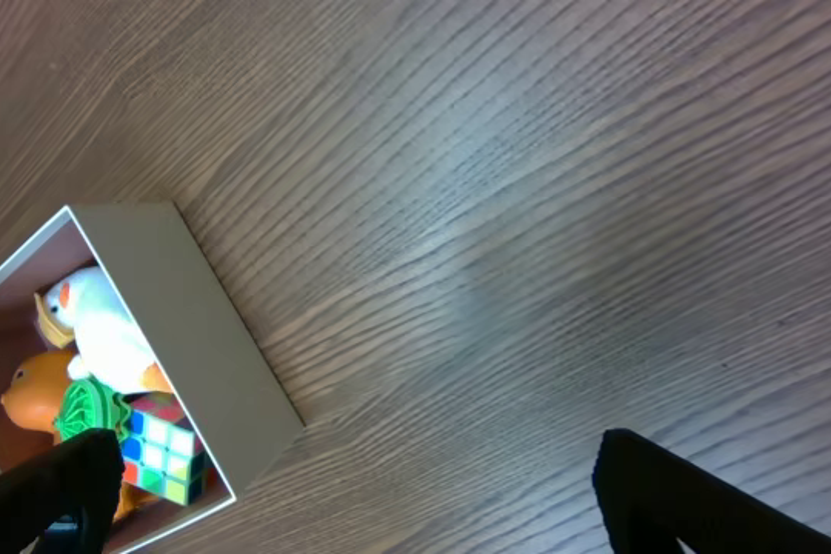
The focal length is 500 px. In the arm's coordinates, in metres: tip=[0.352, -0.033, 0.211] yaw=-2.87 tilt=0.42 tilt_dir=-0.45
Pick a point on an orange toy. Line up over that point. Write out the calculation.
Orange toy: at (33, 397)
Spot straight below the gripper: (468, 279)
Gap right in the image: about -0.293 m
Gap up in the image: about -0.095 m
Image right, in the arm's axes = (cos(yaw), sin(yaw)) = (cos(-2.87), sin(-2.87)) = (-0.963, -0.268)
Image up, in the arm's axes = (-sin(yaw), cos(yaw)) = (0.268, -0.963)
Move = gap right * image right + gap up * image up = -0.293 * (-0.963, -0.268) + (-0.095) * (0.268, -0.963) = (0.257, 0.170) m
Goal = tip + move = (0.352, -0.033) + (0.257, 0.170) = (0.609, 0.137) m
Length of the move = sqrt(0.257^2 + 0.170^2) = 0.308 m
Lined up before the move (within 0.02 m)? 0.308 >= 0.02, so no
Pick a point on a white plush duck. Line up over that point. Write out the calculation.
White plush duck: at (83, 314)
Spot straight below the gripper: (468, 279)
Gap right in the image: about -0.230 m
Gap up in the image: about -0.027 m
Image right, in the arm's axes = (cos(yaw), sin(yaw)) = (cos(-2.87), sin(-2.87)) = (-0.963, -0.268)
Image up, in the arm's axes = (-sin(yaw), cos(yaw)) = (0.268, -0.963)
Move = gap right * image right + gap up * image up = -0.230 * (-0.963, -0.268) + (-0.027) * (0.268, -0.963) = (0.214, 0.088) m
Goal = tip + move = (0.352, -0.033) + (0.214, 0.088) = (0.566, 0.055) m
Length of the move = sqrt(0.214^2 + 0.088^2) = 0.231 m
Lined up before the move (within 0.02 m)? 0.231 >= 0.02, so no
